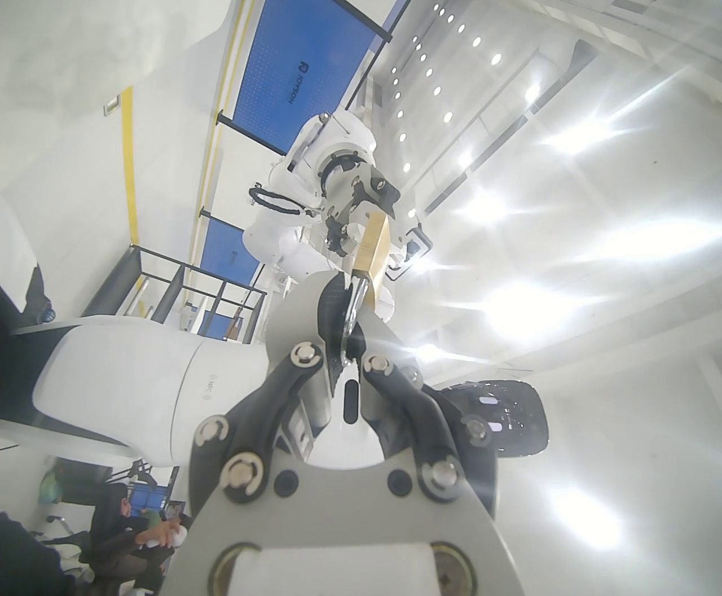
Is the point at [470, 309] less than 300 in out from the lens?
yes
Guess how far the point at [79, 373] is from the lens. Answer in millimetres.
approx. 373 mm
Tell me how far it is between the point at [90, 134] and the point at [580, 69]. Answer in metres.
approx. 7.083 m
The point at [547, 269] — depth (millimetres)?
approx. 4149 mm
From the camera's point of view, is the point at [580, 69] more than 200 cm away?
yes
